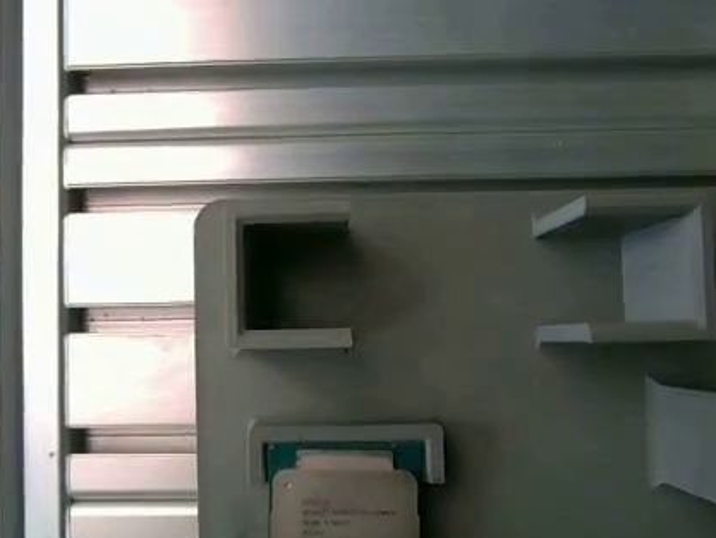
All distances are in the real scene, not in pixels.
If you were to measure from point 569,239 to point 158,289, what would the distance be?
0.435ft

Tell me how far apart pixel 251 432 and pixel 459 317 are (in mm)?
74

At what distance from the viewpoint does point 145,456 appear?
21.4 cm

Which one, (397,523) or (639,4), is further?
(639,4)

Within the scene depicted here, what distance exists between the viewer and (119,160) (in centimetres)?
22.3

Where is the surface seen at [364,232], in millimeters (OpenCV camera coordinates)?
(2, -11, 220)

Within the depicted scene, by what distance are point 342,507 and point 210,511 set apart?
0.044 m

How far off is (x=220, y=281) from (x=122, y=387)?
0.159ft

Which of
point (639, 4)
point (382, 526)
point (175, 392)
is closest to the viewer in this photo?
point (382, 526)

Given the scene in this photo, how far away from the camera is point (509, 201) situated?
224mm

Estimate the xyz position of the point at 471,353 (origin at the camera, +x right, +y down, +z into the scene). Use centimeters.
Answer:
(3.5, 2.7, 21.9)

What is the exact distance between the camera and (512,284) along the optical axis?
8.73 inches

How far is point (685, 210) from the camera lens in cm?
18.9

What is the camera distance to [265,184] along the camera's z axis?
0.226 metres

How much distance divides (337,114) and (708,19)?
12.5 cm

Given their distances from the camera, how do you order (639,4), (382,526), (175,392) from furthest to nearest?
(639,4) > (175,392) > (382,526)

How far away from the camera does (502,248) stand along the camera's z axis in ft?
0.730

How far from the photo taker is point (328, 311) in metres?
0.217

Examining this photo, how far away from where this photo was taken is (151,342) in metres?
0.218

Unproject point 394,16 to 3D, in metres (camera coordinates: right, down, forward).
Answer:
(0.011, -0.083, 0.233)

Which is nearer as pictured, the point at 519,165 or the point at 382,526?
the point at 382,526

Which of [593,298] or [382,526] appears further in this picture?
[593,298]

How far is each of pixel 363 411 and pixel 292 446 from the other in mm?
26
